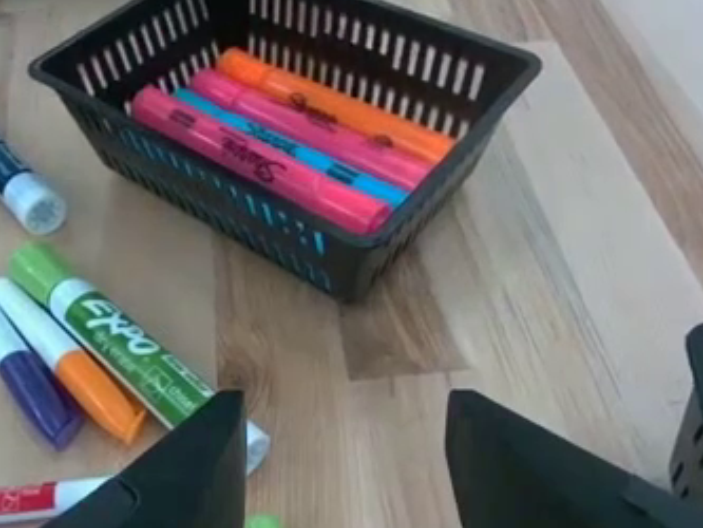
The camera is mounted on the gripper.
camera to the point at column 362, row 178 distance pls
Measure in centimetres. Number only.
25.8
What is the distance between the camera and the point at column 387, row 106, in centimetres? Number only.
29.3
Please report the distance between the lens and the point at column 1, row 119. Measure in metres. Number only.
0.308
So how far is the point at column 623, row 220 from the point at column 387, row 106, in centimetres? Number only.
10.4
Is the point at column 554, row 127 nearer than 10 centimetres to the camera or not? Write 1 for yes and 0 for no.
0
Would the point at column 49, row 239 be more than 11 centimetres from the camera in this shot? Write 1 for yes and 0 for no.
1
